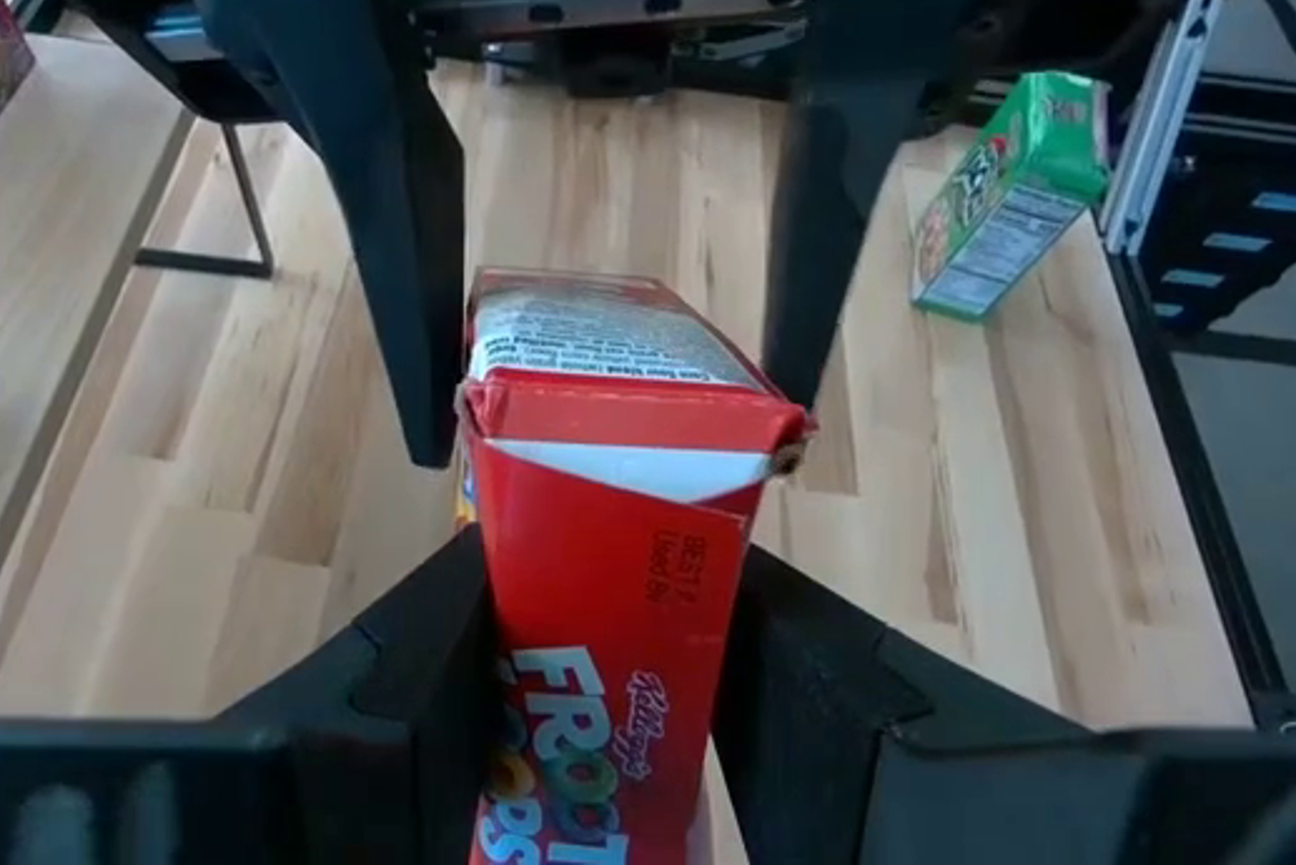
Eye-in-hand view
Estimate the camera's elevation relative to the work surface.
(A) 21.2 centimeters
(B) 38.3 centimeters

(B) 38.3 centimeters

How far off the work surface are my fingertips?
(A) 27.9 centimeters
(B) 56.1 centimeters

(A) 27.9 centimeters

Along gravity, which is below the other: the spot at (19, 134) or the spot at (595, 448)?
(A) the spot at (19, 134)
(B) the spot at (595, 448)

(A) the spot at (19, 134)

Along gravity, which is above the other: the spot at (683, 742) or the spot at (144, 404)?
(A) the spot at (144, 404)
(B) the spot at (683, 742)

(B) the spot at (683, 742)

